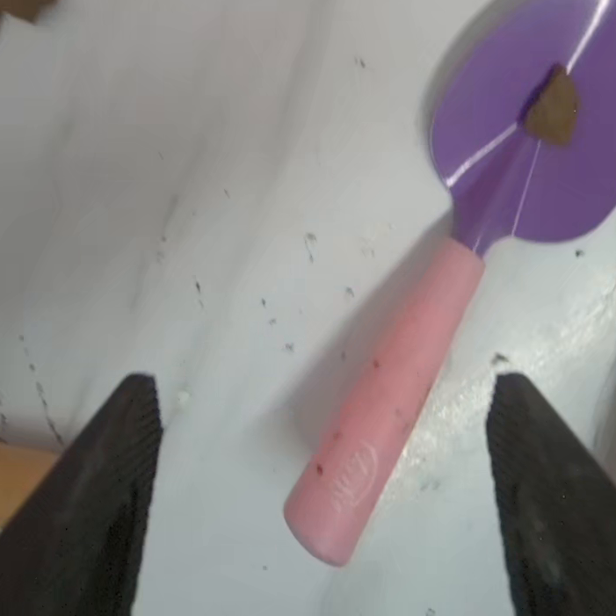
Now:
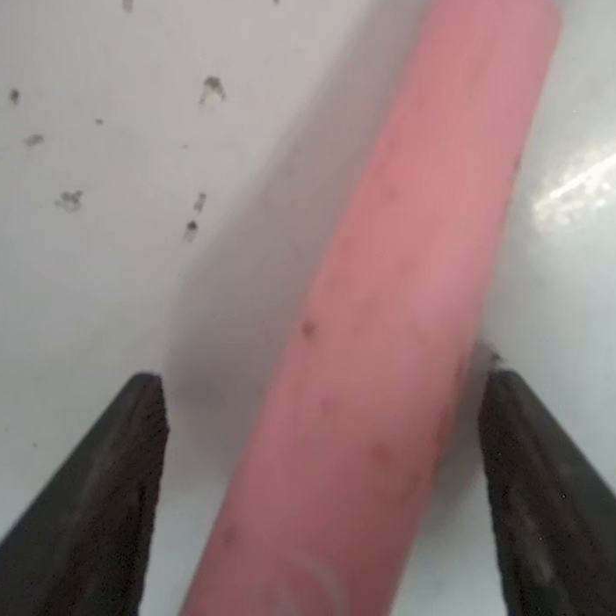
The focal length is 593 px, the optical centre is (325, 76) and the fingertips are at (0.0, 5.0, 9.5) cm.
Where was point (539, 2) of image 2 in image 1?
[476, 259]
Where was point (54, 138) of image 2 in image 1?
[280, 320]
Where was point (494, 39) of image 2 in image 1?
[458, 269]
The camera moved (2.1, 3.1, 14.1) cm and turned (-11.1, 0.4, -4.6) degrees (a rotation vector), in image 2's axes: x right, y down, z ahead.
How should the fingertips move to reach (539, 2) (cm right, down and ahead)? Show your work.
Match in image 1: (476, 259)
Lens distortion: small, but non-square pixels can throw off triangulation
Depth ≈ 7.7 cm
Right of the camera = (x − centre x) × depth ÷ focal length = (539 − 325) × 7.7 ÷ 593 = 2.8 cm
Down from the camera = (y − centre y) × depth ÷ focal length = (2 − 76) × 7.7 ÷ 593 = -1.0 cm
Offset = (right, down, depth) − fingertips = (2.8, -1.0, 7.7) − (0.0, 5.0, 9.5) = (2.8, -6.0, -1.8) cm
Would the fingertips close on that exact spot? no
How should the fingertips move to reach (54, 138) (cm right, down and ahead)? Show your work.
Match in image 1: (280, 320)
Lens distortion: small
Corrected for the turn = (280, 320) rotated by (11.1, -0.4, 4.6) degrees = (265, 190)
Parallax in x = 265 − 54 = 211 px
Pixels from centre = 265 − 325 = -60 px
Depth = (focal length × move right − pixels from centre × move ahead) ÷ parallax = (593 × 2.1 − (-60) × 14.1) ÷ 211 = (1245.3 − (-846)) ÷ 211 = 2091.3 ÷ 211 = 9.9 cm
Right of the camera = (x − centre x) × depth ÷ focal length = (54 − 325) × 9.9 ÷ 593 = -4.5 cm
Down from the camera = (y − centre y) × depth ÷ focal length = (138 − 76) × 9.9 ÷ 593 = 1.0 cm
Offset = (right, down, depth) − fingertips = (-4.5, 1.0, 9.9) − (0.0, 5.0, 9.5) = (-4.5, -4.0, 0.4) cm
Would the fingertips close on that exact spot? no
